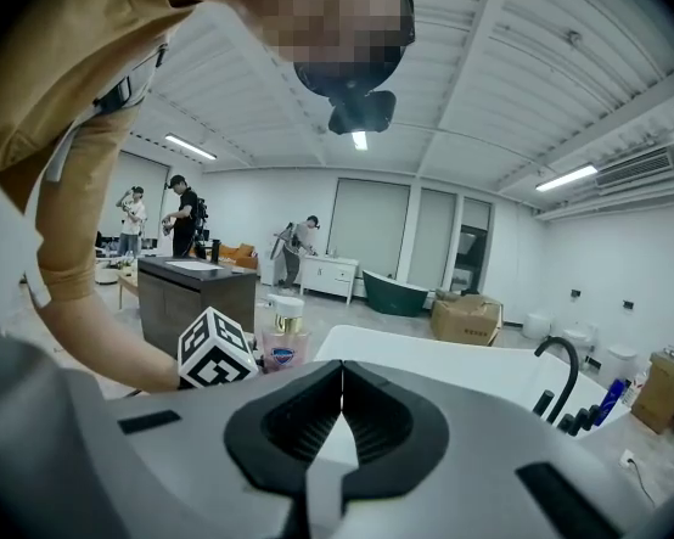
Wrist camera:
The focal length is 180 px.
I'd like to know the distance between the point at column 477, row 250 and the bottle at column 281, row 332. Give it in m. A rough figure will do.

4.4

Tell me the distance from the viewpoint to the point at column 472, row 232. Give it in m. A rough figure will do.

3.3

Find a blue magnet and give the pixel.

Blue magnet not found.

